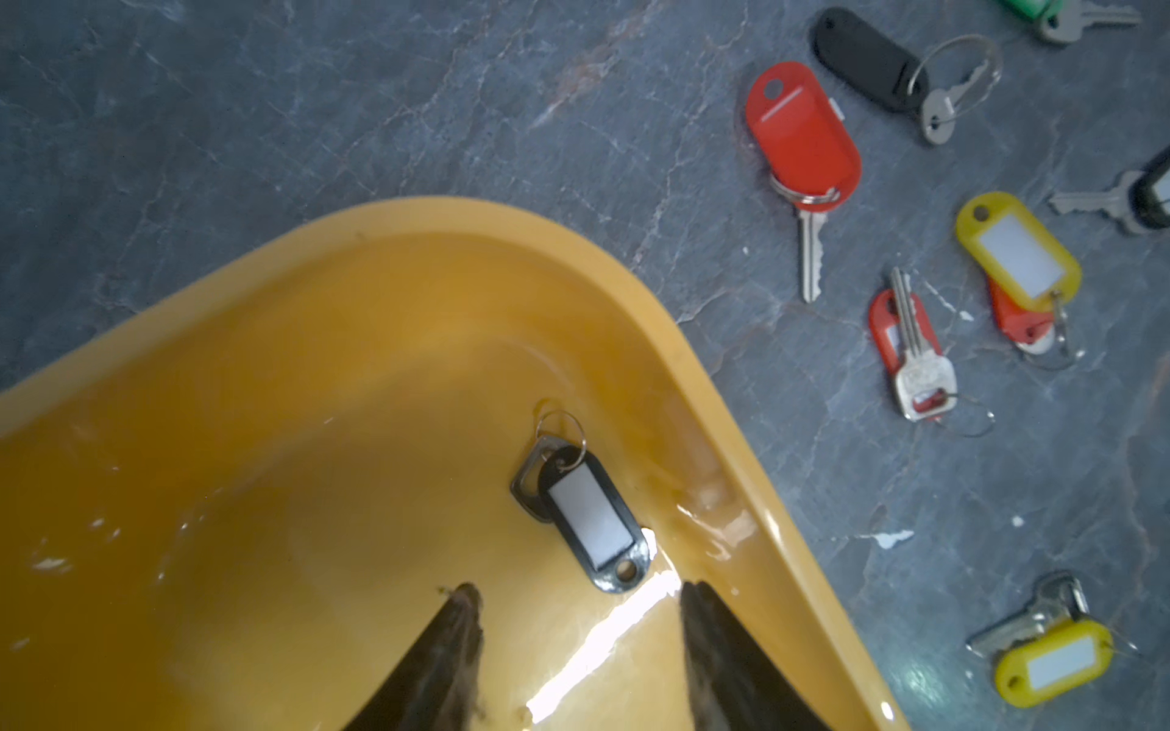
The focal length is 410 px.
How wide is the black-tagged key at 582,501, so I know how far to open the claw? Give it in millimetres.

22

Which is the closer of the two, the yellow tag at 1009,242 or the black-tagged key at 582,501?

black-tagged key

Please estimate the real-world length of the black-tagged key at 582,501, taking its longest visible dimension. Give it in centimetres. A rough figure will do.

5

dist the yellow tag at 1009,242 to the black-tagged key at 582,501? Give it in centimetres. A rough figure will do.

18

